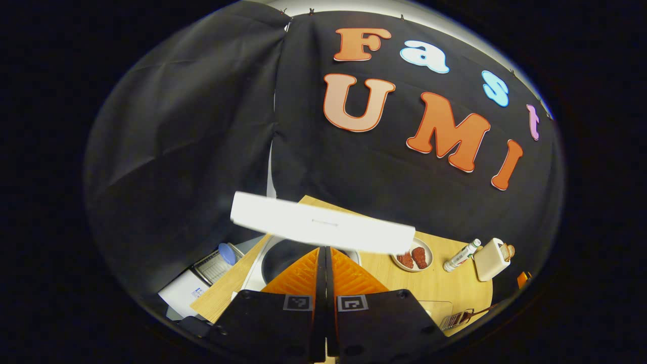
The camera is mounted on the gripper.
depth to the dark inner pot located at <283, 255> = 35.6 cm
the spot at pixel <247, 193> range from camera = 88.4 cm
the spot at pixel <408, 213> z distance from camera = 72.1 cm
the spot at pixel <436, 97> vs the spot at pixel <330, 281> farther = The spot at pixel <436, 97>
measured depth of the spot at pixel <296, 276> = 9.4 cm
